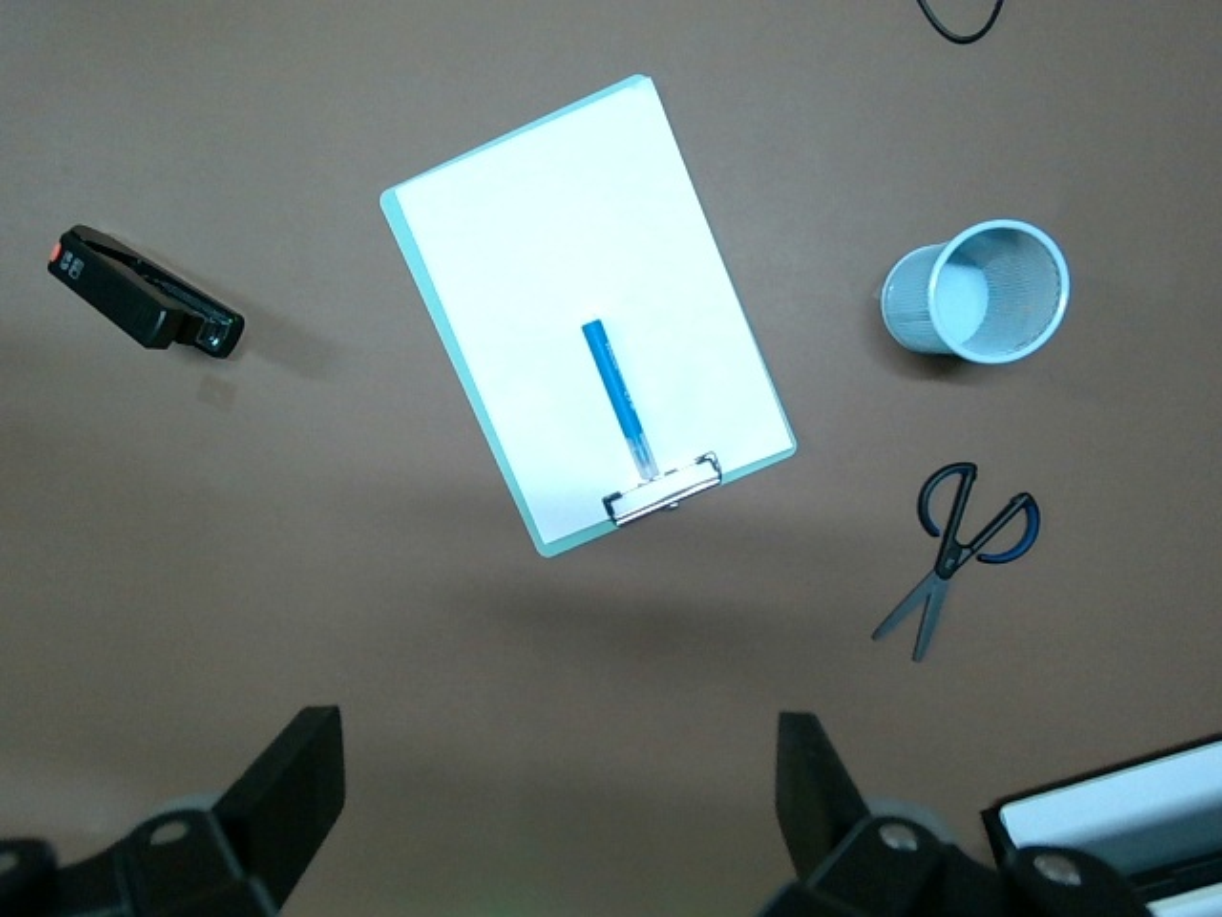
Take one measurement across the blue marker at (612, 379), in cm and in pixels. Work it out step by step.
Actual size ≈ 13.0 cm
Opposite edges: (590, 322), (651, 478)
Size in pixels = √((651 - 590)² + (478 - 322)²) = 168 px
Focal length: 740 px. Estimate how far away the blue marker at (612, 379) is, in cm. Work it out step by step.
Depth = focal length × actual size / size in pixels = 740 × 13.0 / 168 = 57.3 cm
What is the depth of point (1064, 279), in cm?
46.2
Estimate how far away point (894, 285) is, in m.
0.54
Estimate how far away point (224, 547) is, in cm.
60.2
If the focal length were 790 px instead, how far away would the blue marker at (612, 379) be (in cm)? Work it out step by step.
Depth = focal length × actual size / size in pixels = 790 × 13.0 / 168 = 61.1 cm
